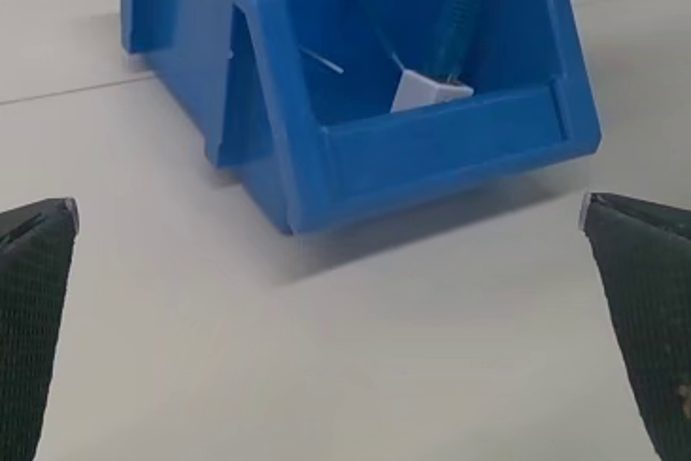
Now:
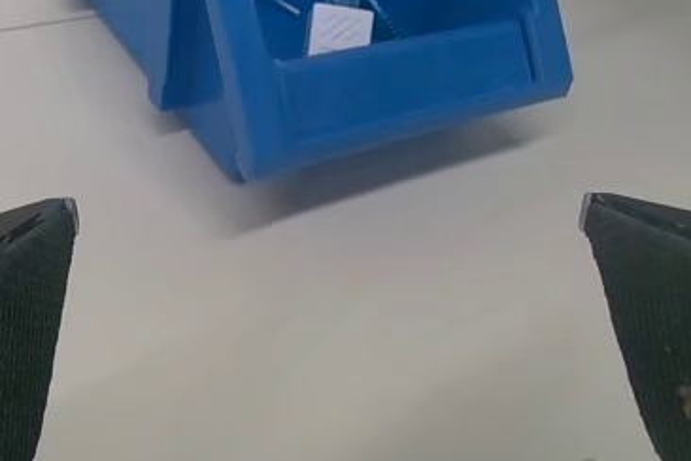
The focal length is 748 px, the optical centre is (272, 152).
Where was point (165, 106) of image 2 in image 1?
[220, 163]
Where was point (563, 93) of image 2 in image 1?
[592, 150]
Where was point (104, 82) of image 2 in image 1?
[163, 140]
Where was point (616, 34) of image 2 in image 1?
[649, 90]
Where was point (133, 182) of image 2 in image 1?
[191, 234]
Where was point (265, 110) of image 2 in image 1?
[313, 172]
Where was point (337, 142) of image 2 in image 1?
[378, 200]
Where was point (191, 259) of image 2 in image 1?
[245, 307]
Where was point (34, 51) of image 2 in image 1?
[100, 112]
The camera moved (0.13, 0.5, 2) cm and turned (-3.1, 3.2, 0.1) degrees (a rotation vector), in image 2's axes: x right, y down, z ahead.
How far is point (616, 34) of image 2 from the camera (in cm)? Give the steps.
Same point in image 1: (649, 90)
Lens distortion: small
Without the rotation = (649, 90) rotated by (3.1, -3.2, -0.1) degrees = (600, 51)
Shift in y = 51 - 34 = 17 px
Pixels from centre = 51 - 152 = -101 px
Depth = (focal length * move down - pixels from centre * move ahead) / shift = (748 * 0.5 - (-101) * 2) / 17 = (374 - (-202)) / 17 = 576 / 17 = 33.9 cm
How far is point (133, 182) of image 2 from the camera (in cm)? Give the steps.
Same point in image 1: (191, 234)
Lens distortion: small
Without the rotation = (191, 234) rotated by (3.1, -3.2, -0.1) degrees = (149, 194)
Shift in x = 149 - 133 = 16 px
Pixels from centre = 149 - 272 = -123 px
Depth = (focal length * move right - pixels from centre * move ahead) / shift = (748 * 0.13 - (-123) * 2) / 16 = (97.24 - (-246)) / 16 = 343.24 / 16 = 21.5 cm
